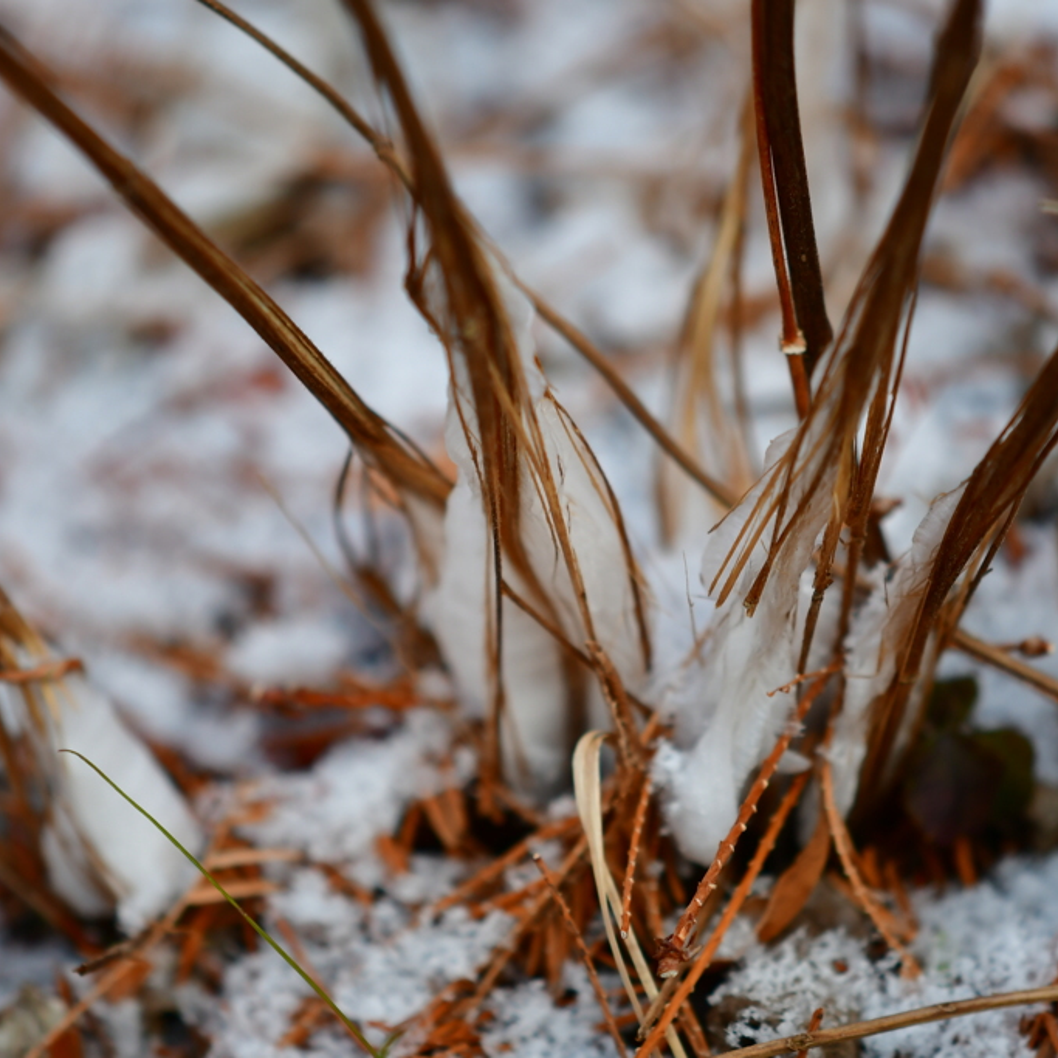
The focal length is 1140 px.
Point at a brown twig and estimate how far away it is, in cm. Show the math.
Pixel: (731, 838)
Endpoints: (662, 975), (823, 673)
Size in the image = √((823 − 662)² + (975 − 673)²) = 342 px
Real size ≈ 4.5 cm
Depth = focal length × real size / size in the image = 1140 × 4.5 / 342 = 15.0 cm
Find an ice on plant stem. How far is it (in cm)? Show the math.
Pixel: (542, 586)
Endpoints: (510, 285), (547, 790)
Size in the image = √((547 − 510)² + (790 − 285)²) = 506 px
Real size ≈ 7.6 cm
Depth = focal length × real size / size in the image = 1140 × 7.6 / 506 = 17.1 cm
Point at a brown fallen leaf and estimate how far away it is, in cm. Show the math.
Pixel: (796, 883)
Endpoints: (764, 941), (829, 827)
Size in the image = √((829 − 764)² + (941 − 827)²) = 131 px
Real size ≈ 2.0 cm
Depth = focal length × real size / size in the image = 1140 × 2.0 / 131 = 17.4 cm
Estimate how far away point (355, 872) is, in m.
0.198
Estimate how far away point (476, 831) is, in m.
0.199
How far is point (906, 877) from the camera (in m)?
0.191
